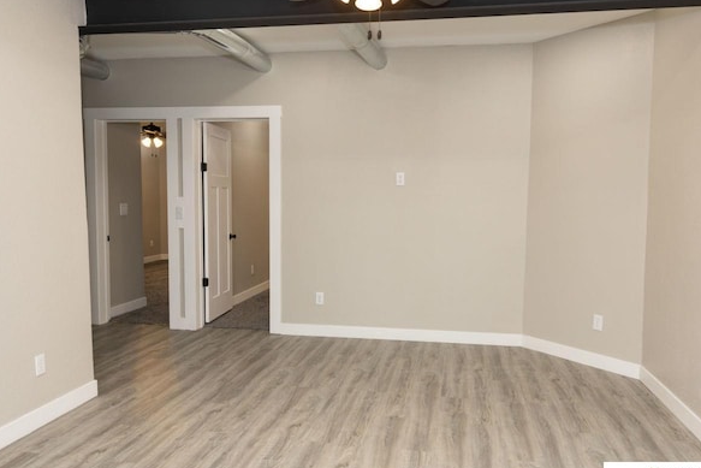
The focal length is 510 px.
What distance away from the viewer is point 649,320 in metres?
3.59

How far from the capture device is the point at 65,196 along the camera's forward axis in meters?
3.16

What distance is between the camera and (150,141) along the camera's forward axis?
9000 millimetres

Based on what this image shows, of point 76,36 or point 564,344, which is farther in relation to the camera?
point 564,344

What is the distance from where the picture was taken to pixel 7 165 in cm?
274

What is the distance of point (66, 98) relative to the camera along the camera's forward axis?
10.4 feet

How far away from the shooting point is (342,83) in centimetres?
481

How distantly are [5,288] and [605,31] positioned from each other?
14.3ft

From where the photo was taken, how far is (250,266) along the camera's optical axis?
667 cm

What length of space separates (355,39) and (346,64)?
0.99 meters

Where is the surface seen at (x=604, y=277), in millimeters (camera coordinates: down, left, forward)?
(336, -1967, 3939)

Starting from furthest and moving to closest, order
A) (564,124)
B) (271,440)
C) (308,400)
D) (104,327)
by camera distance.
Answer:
(104,327), (564,124), (308,400), (271,440)

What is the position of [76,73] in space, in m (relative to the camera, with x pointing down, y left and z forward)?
(-1.01, 1.74, 3.28)

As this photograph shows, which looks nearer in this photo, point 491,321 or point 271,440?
point 271,440

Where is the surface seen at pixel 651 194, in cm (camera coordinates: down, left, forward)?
(-28, -214, 363)

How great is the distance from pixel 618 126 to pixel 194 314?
414cm

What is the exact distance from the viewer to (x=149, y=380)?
12.2 ft

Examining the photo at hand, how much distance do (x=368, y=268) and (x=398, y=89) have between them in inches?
66.4

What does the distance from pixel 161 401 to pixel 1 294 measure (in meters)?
1.17

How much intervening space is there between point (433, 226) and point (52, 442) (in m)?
3.31

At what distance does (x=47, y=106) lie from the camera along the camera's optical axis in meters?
3.02

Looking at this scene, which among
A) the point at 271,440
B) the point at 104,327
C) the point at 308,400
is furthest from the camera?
the point at 104,327

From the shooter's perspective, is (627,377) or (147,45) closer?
(627,377)
